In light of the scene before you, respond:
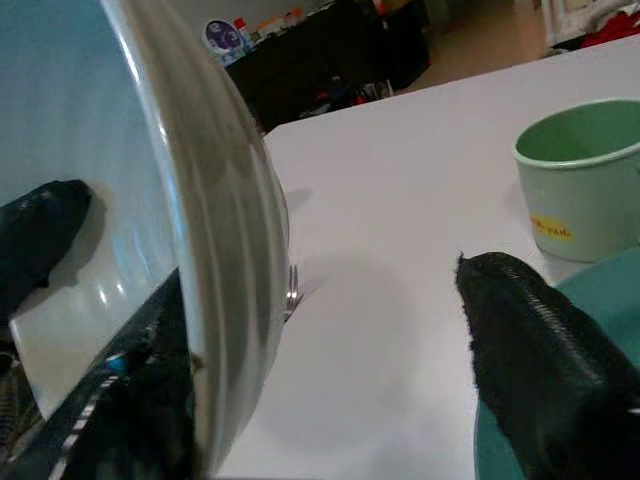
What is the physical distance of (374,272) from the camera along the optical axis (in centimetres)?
35.9

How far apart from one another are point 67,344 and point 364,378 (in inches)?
7.25

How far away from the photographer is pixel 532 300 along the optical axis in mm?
71

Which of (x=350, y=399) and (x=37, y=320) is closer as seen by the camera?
(x=37, y=320)

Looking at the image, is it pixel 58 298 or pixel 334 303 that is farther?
pixel 334 303

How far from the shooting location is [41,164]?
0.461ft

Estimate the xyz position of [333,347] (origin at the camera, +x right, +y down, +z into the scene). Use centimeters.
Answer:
(1.3, 8.5, 30.7)

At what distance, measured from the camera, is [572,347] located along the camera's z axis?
0.200 feet

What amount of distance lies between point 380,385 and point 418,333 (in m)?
0.045

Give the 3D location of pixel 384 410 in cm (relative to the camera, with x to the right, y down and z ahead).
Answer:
(4.2, 10.7, 24.6)

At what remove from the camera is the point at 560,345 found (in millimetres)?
62

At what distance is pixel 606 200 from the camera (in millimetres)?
227

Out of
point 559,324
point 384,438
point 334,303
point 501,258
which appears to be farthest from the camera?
point 334,303

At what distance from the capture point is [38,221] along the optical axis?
0.148 meters

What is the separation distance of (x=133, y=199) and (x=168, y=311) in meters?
0.085

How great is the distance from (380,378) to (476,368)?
18.9cm

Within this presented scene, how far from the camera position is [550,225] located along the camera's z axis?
262 millimetres

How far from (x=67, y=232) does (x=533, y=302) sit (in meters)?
0.154

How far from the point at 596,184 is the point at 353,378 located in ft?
0.623

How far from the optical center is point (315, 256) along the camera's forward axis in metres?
0.422

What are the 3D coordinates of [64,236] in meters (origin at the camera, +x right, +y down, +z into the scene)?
(-0.094, 0.000, 0.150)

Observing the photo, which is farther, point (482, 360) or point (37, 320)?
point (37, 320)

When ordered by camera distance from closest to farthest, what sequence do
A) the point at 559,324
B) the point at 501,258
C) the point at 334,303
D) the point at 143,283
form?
the point at 559,324 < the point at 501,258 < the point at 143,283 < the point at 334,303
